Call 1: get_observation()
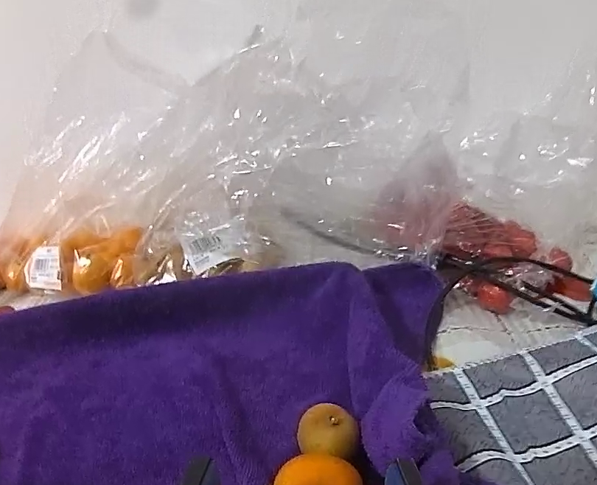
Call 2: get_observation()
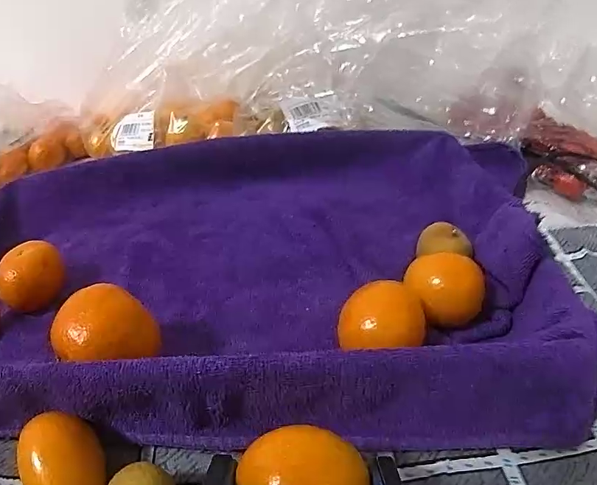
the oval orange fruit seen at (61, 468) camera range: 11.2 centimetres
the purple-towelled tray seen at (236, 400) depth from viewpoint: 13.0 centimetres
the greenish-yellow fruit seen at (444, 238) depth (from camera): 19.5 centimetres
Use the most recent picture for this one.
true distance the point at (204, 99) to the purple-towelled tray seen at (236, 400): 32.2 centimetres
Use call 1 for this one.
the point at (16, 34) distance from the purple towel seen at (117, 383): 37.8 centimetres
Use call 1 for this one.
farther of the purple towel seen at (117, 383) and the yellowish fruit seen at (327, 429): the purple towel
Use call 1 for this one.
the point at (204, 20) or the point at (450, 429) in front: the point at (450, 429)
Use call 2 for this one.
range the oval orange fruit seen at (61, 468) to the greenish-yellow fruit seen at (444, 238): 17.5 centimetres
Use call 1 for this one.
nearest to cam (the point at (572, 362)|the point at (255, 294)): the point at (572, 362)
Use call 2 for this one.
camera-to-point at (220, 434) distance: 13.6 centimetres
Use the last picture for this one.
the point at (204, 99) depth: 39.0 centimetres
